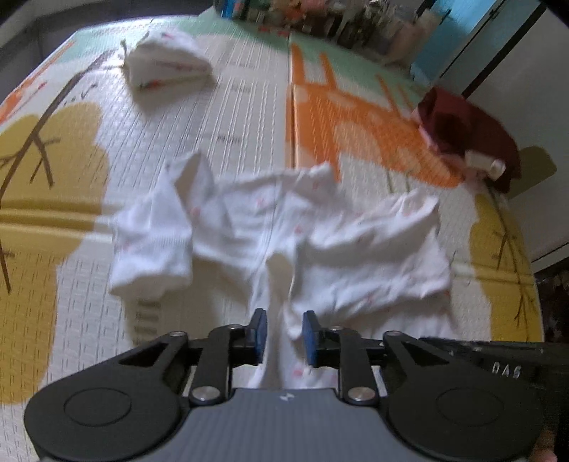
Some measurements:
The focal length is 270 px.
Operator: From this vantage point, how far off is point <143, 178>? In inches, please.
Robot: I'd say 9.1 in.
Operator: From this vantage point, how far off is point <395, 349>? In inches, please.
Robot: I'd say 3.1 in.
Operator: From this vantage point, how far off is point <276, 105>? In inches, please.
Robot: I'd say 12.9 in.
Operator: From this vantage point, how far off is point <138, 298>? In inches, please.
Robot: I'd say 7.4 in.
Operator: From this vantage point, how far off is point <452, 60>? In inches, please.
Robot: I'd say 51.1 in.
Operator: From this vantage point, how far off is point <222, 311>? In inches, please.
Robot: I'd say 8.2 in.
